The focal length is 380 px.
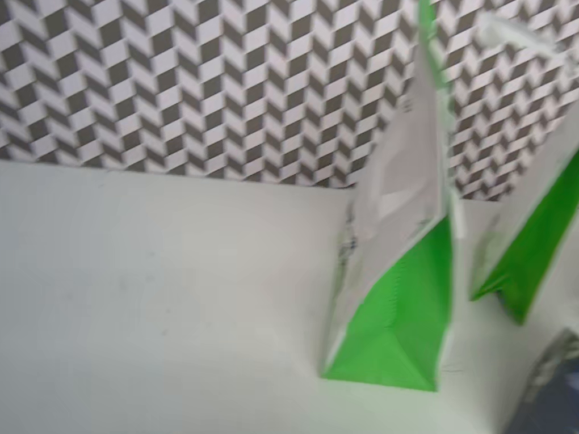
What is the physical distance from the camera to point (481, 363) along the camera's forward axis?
357 millimetres

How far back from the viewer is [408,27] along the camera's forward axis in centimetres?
44.5

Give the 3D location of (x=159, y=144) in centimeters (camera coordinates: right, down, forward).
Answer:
(-16.1, -8.6, 53.8)

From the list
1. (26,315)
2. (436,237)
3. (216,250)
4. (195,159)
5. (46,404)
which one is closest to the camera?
(436,237)

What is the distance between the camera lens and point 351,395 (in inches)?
12.89

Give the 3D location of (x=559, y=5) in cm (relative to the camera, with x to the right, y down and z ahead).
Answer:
(33.1, -24.5, 42.3)

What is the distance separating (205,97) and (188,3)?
9.7 centimetres

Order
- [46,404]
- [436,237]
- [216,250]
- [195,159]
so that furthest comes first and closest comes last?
1. [195,159]
2. [216,250]
3. [46,404]
4. [436,237]

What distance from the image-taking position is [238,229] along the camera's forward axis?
0.47m

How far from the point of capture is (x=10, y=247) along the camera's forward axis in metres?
0.43

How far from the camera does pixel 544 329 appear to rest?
1.286ft

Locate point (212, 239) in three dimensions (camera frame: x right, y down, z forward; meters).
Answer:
(-0.082, 0.026, 0.455)

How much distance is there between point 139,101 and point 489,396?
0.50 meters

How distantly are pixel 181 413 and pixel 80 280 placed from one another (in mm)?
170

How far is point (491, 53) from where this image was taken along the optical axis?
0.46 meters

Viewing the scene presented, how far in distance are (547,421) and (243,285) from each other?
0.973 feet

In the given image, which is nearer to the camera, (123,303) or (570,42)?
(123,303)

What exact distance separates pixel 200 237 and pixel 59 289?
134 millimetres

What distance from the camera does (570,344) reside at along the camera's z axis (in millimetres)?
259

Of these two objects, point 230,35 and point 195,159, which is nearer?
point 230,35

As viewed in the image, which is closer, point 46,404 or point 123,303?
point 46,404

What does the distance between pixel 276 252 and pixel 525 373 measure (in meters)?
0.29

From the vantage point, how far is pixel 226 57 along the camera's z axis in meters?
0.47
